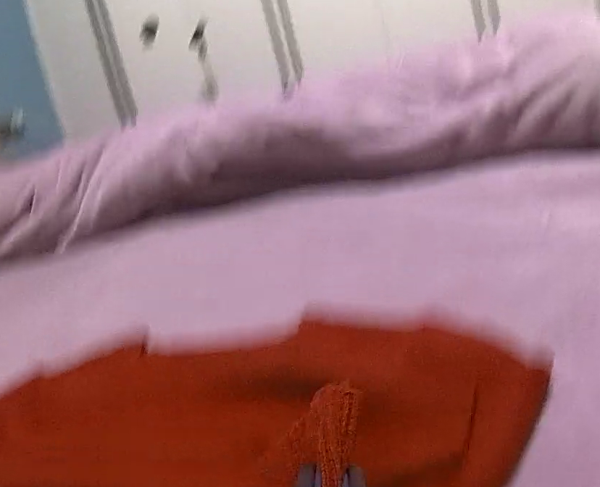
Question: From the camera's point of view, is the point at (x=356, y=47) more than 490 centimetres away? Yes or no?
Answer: no

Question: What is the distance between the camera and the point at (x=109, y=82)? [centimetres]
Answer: ~231.8 centimetres

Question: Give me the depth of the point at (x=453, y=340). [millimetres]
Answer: ~331 millimetres

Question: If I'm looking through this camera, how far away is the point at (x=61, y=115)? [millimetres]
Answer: ~2447 millimetres

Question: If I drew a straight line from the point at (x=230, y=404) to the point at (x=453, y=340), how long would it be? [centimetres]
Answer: ~15.3 centimetres

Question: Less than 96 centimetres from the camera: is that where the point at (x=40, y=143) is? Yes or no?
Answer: no

